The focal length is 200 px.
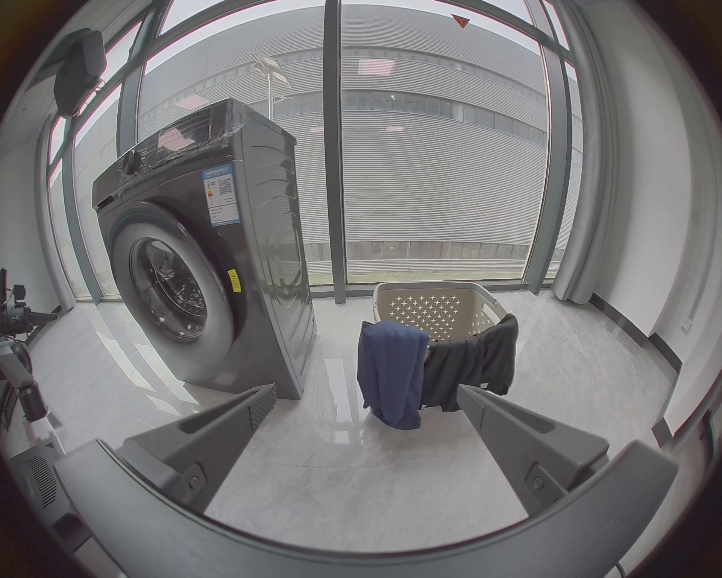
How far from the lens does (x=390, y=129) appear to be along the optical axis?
0.860 meters

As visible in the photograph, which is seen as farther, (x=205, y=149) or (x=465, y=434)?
(x=465, y=434)

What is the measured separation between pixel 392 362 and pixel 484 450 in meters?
0.453

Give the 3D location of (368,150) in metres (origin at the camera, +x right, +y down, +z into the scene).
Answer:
(0.037, -0.736, 0.914)

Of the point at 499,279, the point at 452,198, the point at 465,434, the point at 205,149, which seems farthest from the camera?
the point at 499,279

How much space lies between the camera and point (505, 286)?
1273 mm

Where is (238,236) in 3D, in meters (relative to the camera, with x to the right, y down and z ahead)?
(-0.235, -0.100, 0.331)

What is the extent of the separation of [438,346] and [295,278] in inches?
18.63

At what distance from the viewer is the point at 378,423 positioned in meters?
0.548

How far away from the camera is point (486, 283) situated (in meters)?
1.280

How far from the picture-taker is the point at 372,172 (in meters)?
0.974

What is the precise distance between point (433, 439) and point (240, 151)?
0.861 meters

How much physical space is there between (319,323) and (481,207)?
1.211m

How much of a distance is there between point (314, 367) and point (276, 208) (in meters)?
0.606

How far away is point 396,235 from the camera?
115.3 cm

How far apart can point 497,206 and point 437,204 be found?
446mm

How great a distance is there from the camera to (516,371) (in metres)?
0.667

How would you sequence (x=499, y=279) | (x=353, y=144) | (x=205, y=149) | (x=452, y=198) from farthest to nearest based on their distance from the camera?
(x=499, y=279)
(x=452, y=198)
(x=353, y=144)
(x=205, y=149)

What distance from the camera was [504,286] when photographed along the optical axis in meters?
1.272

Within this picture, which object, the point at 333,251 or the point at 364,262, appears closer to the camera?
the point at 333,251

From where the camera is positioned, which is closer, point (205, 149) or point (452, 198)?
point (205, 149)

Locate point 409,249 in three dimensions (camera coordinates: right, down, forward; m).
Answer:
(0.298, -0.247, 1.198)

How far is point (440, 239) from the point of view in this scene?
117.5 cm
